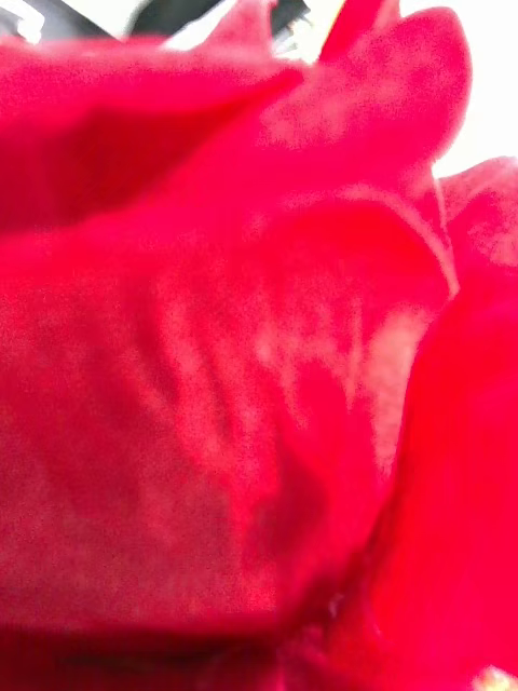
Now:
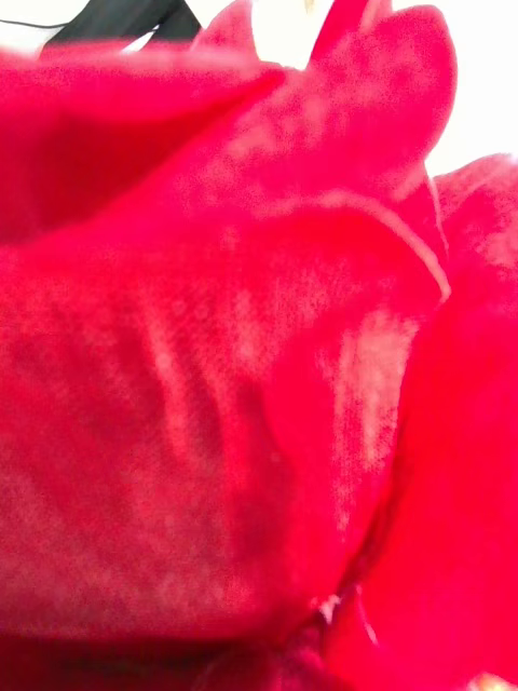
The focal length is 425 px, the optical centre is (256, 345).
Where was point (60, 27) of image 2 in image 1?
out of view
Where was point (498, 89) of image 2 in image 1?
out of view
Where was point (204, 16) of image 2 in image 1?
out of view
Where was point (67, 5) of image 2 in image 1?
out of view
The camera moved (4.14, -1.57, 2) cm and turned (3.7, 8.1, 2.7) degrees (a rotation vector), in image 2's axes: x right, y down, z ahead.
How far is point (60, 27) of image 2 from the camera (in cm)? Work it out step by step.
Same point in image 1: out of view, so can't triangulate
Depth: about 161.3 cm
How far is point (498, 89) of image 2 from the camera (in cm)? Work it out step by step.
Same point in image 1: out of view, so can't triangulate
Depth: about 160.1 cm
